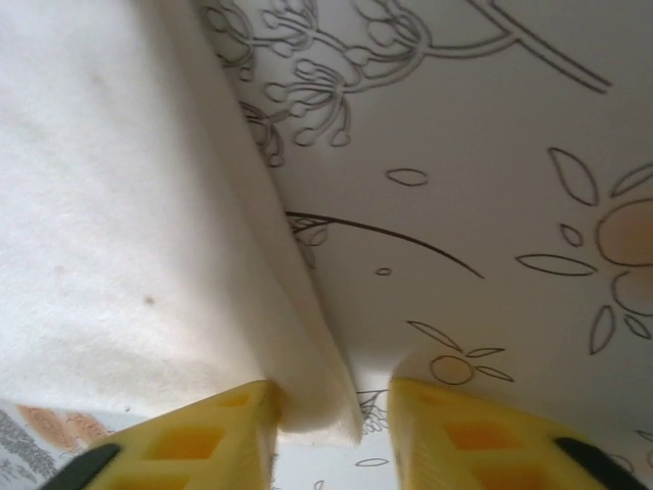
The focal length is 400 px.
Operator: From where the camera stands, is pixel column 294, row 333 or pixel column 274, row 30 closer? Answer in a sentence.
Robot: Pixel column 274, row 30 is closer.
Operator: Depth estimate for pixel column 88, row 282, please. Measure in centimetres. Tell me briefly.
Robot: About 10.0 cm.
Operator: Find the depth of pixel column 481, row 250. Measure in centimetres. Tell me briefly.
Robot: About 6.6 cm from the camera.
Operator: Not the pixel distance, the real one: how far is pixel column 274, row 30 from pixel column 88, row 282 in centimetres? Tell me briefly.
Robot: 7.8 cm or so.
Operator: Please tell me the depth of pixel column 400, row 384 as seen from the camera. Measure in centimetres. Answer in a sentence.
Robot: It's roughly 8.5 cm from the lens.
Operator: Distance of pixel column 533, row 409 from the lens in centimetres? Tell me briefly.
Robot: 7.7 cm or so.
